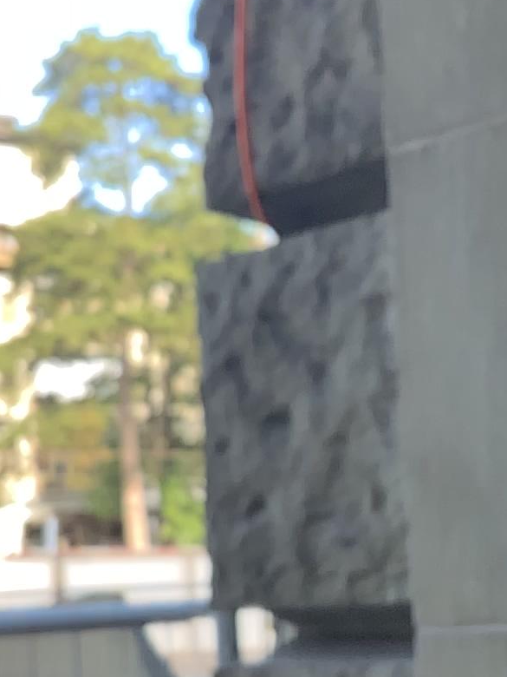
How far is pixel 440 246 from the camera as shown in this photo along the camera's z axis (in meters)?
1.46

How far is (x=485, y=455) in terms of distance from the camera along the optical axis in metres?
1.38

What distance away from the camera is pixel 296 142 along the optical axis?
172cm

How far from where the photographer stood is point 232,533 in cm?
173

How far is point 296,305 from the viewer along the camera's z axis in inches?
66.4

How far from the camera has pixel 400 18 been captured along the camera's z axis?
5.03ft

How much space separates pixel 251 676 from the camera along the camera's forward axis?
1705 mm

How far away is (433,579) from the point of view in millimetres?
1421
